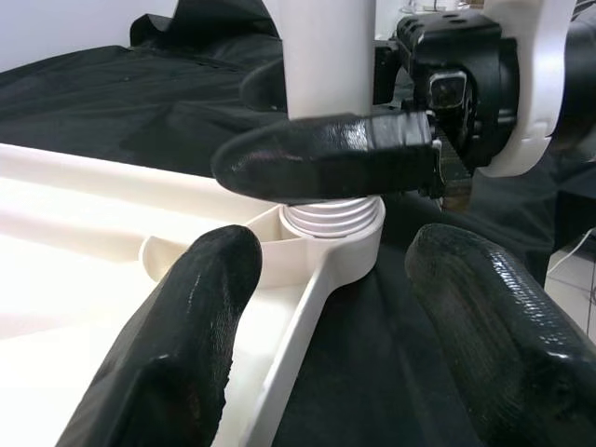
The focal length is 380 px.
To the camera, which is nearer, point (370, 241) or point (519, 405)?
point (519, 405)

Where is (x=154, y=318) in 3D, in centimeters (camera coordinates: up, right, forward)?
(-1.5, -2.4, 6.2)

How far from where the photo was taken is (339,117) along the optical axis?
0.109m

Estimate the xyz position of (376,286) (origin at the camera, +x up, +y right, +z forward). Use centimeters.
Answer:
(-3.4, 4.3, 21.3)

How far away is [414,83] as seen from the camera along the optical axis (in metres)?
0.132

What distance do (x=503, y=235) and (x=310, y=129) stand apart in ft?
0.603

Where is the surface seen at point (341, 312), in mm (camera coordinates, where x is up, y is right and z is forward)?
(-47, 22, 203)

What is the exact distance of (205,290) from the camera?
0.068m

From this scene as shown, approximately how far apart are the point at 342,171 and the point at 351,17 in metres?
0.063

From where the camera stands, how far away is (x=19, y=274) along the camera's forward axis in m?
0.216

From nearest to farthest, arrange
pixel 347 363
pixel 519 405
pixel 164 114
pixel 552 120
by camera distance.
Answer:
pixel 519 405 < pixel 552 120 < pixel 347 363 < pixel 164 114

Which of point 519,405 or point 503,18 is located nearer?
point 519,405

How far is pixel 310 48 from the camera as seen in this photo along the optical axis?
0.136 metres

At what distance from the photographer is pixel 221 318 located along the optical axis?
70mm

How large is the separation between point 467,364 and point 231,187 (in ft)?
0.275

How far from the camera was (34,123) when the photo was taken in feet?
1.252

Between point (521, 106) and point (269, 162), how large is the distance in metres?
0.086

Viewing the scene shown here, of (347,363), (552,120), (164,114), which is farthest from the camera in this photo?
(164,114)

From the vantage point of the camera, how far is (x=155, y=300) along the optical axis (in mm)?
66

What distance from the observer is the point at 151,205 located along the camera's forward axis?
0.768ft

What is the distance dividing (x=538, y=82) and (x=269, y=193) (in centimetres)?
9.2

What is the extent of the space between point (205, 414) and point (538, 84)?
0.132 metres

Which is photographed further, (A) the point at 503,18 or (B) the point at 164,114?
(B) the point at 164,114
